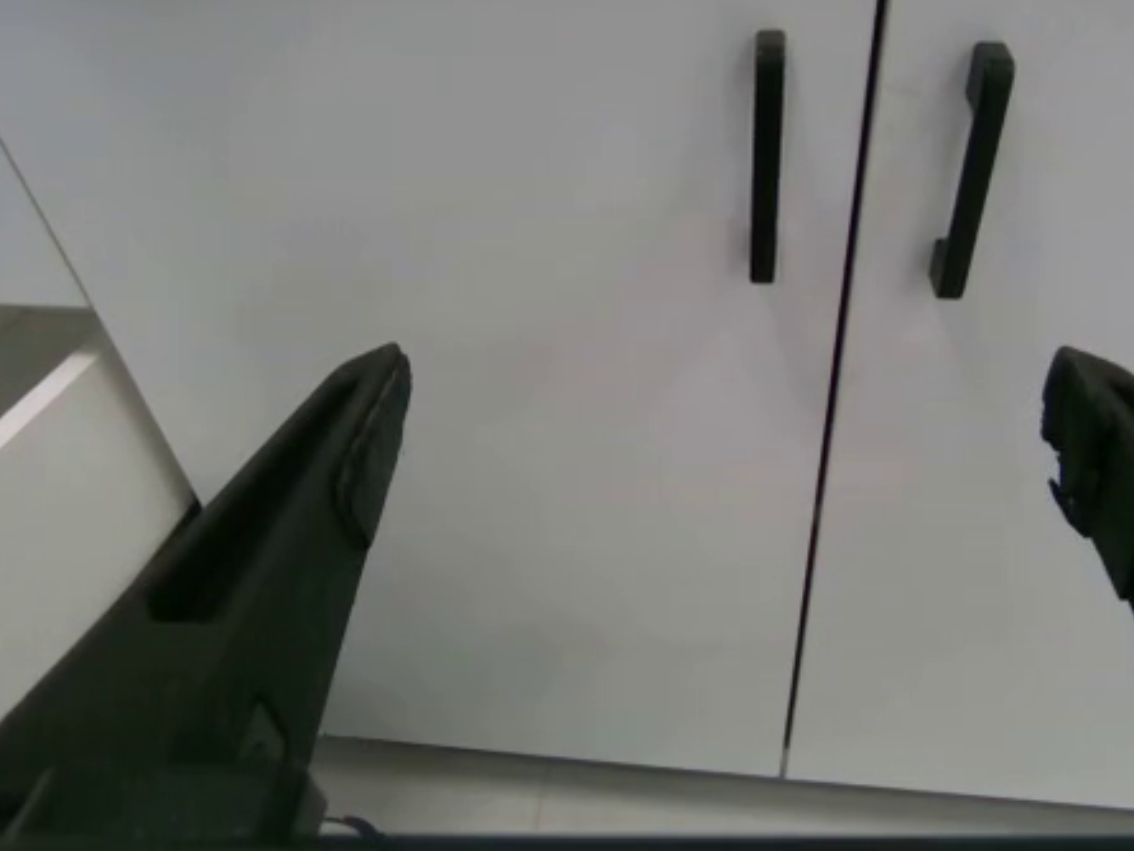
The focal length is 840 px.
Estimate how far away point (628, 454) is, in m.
0.49
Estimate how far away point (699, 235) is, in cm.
39.9
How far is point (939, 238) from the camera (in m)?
0.39
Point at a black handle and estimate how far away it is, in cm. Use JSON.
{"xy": [992, 72], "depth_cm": 32.5}
